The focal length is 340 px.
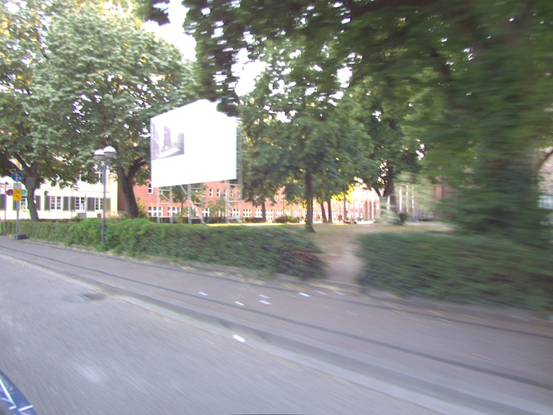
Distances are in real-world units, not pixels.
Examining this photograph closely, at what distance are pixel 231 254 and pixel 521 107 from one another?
244 inches

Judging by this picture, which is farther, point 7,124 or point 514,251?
point 7,124

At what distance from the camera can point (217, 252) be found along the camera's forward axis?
340 inches

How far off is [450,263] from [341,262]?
4167 mm

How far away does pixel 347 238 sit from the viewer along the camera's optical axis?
55.3ft

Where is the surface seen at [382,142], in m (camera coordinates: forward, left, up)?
(27.11, -8.25, 4.95)

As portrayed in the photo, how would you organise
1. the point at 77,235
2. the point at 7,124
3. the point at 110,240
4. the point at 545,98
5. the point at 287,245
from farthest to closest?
the point at 7,124
the point at 77,235
the point at 110,240
the point at 287,245
the point at 545,98

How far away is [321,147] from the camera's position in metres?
16.4

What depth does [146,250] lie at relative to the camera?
10913mm

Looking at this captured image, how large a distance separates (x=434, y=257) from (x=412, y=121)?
8.79 ft

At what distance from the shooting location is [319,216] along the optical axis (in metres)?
78.2

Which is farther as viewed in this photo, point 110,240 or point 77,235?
point 77,235

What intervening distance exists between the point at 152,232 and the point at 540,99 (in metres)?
9.81

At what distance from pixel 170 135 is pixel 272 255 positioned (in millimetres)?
7030

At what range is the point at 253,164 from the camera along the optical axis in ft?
48.6

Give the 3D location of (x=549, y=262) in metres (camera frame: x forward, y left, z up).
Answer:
(4.65, -3.64, -0.71)

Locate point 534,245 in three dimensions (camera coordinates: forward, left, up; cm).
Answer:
(506, -374, -53)

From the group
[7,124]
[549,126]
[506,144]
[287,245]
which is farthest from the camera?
[7,124]

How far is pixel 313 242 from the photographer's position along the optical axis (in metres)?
6.74

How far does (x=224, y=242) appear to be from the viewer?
847 cm

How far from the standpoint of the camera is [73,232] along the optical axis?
15.1 m

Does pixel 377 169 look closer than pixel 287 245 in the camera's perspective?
No

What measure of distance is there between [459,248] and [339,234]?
14820 millimetres
